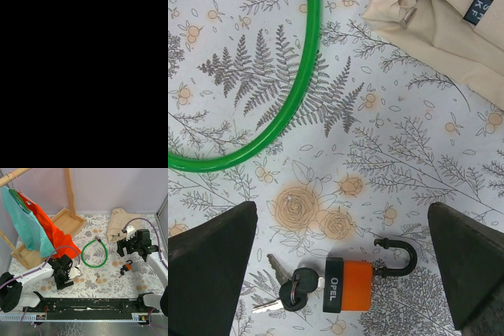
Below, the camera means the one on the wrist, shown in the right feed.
Distance from the end of the fingers to the orange padlock at pixel (349, 285), please. (Unit: centimetres) A rough figure will do.
Approximately 14 cm.

